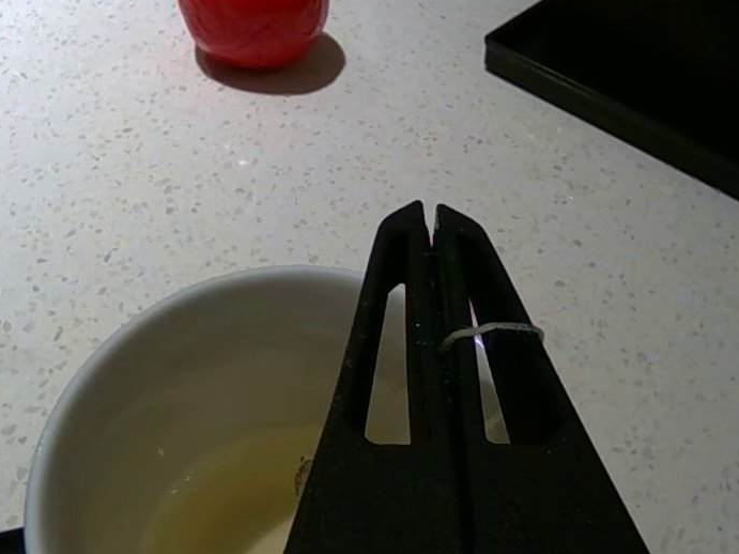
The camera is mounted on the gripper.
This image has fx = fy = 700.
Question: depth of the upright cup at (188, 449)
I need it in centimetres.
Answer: 15.1 cm

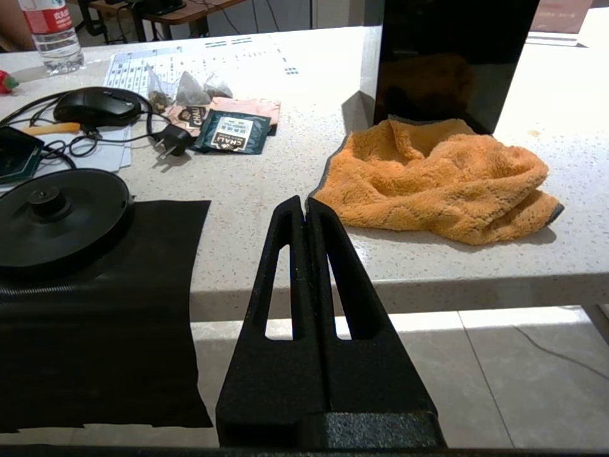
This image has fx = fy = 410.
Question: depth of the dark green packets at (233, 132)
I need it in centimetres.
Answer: 44.2 cm

